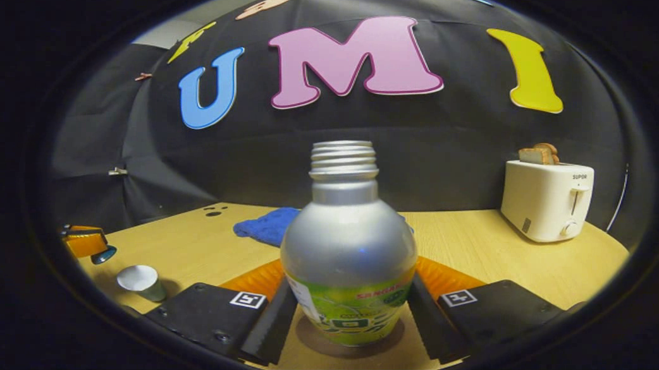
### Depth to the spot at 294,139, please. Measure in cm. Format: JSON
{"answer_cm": 41.6}

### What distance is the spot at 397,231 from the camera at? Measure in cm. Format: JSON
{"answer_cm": 8.3}

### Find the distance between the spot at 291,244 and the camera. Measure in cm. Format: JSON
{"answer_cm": 8.5}

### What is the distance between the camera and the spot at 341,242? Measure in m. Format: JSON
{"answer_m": 0.075}

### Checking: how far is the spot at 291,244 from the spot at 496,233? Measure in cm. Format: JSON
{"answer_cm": 33.6}

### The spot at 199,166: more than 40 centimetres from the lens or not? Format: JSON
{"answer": true}

